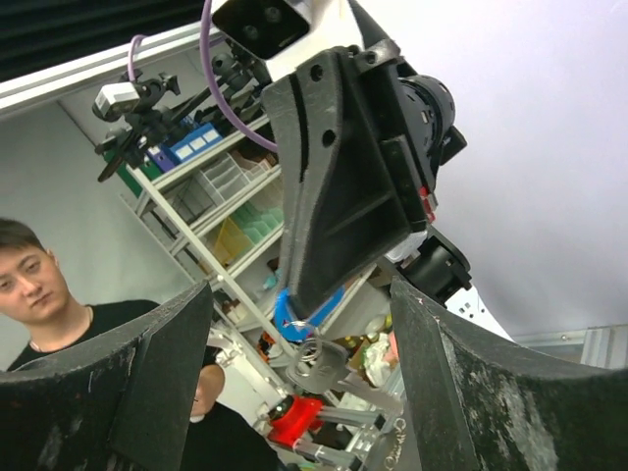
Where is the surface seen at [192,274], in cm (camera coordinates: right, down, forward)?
(-81.0, 23.9, 251.6)

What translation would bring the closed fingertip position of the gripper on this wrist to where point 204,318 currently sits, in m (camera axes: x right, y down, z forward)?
(-0.034, 0.009, -0.012)

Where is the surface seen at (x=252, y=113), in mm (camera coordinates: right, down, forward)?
(-469, -910, 2816)

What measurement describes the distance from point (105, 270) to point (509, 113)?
2583mm

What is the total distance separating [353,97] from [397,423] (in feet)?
2.918

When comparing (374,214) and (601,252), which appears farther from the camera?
(601,252)

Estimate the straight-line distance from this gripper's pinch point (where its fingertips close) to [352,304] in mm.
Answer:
2687

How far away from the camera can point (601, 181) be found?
0.594m

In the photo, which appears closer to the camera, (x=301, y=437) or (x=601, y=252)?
(x=601, y=252)

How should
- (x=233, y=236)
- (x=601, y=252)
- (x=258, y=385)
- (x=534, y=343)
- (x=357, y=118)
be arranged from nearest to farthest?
(x=357, y=118) → (x=601, y=252) → (x=534, y=343) → (x=258, y=385) → (x=233, y=236)

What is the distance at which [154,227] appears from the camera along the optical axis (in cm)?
240.2

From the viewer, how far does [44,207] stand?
2490 millimetres

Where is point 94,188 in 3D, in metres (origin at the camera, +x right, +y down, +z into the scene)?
(-1.546, -0.340, 2.662)

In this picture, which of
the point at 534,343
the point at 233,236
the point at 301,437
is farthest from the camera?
the point at 233,236

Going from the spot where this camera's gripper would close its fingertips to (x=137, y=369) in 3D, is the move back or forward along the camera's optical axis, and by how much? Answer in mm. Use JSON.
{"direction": "back", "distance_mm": 61}

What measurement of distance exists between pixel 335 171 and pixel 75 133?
124.67 inches

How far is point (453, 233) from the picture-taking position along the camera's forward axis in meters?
0.816

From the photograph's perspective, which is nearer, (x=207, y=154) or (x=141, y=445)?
(x=141, y=445)

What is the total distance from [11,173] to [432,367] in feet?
10.303

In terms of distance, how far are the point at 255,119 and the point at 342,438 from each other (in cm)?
227.6

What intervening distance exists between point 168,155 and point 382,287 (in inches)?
73.22

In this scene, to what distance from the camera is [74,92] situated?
0.563 metres

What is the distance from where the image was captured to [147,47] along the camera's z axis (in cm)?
62.9

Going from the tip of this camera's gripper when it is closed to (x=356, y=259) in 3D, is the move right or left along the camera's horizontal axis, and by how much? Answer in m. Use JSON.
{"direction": "right", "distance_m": 0.026}

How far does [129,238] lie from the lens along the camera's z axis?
2634 mm

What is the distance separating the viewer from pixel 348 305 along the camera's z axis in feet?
9.067

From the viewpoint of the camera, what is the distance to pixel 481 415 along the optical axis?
6.9 centimetres
